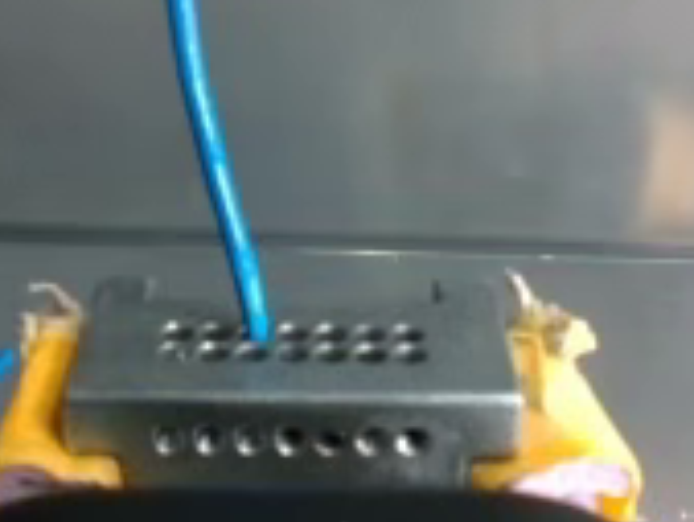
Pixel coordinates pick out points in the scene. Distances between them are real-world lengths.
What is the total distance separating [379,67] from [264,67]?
24mm

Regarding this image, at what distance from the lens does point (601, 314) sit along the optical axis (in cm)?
24.3

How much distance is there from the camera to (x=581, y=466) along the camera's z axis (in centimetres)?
11.6

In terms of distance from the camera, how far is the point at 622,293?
0.790ft

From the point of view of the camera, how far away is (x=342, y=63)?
245 mm

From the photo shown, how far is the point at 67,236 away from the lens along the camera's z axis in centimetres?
27.1

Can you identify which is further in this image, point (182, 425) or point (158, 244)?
point (158, 244)

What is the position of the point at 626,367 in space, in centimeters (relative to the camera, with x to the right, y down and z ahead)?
(5.5, 2.1, 24.4)

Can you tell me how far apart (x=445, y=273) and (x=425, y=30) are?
0.048 metres

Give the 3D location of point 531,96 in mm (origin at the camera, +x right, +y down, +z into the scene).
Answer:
(35, -31, 237)

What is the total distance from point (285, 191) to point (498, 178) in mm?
44

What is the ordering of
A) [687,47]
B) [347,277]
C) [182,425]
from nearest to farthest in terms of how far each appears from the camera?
1. [182,425]
2. [687,47]
3. [347,277]

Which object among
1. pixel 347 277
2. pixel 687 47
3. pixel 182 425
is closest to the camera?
pixel 182 425

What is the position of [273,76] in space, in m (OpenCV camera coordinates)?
(-0.015, -0.037, 0.250)

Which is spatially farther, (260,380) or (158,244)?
(158,244)

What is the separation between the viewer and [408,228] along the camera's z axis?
0.249 metres

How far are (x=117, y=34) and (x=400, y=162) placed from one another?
0.065 meters

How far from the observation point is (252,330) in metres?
0.125

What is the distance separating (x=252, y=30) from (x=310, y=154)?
27mm

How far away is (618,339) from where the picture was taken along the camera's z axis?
24.3cm

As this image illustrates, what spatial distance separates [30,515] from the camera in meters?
0.086
